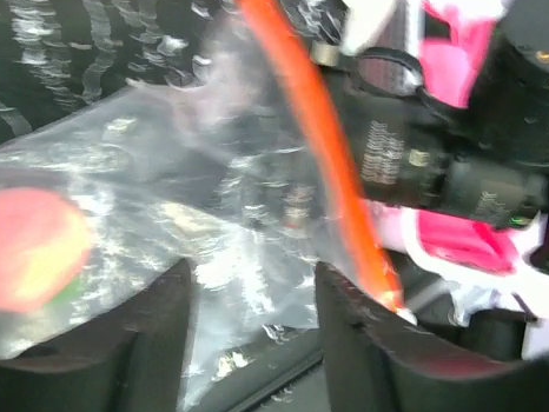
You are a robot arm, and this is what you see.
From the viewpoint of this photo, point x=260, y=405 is 410 mm away.
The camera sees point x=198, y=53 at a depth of 413 mm.
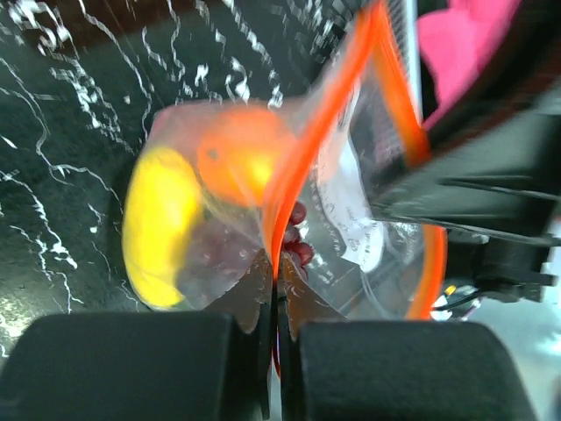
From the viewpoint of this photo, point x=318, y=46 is 431 mm away.
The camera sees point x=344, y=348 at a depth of 33 mm.
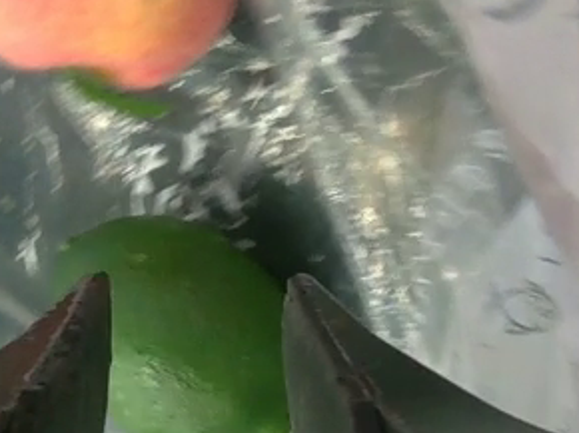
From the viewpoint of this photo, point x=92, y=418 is 119 mm away.
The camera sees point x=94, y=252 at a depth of 240 mm.
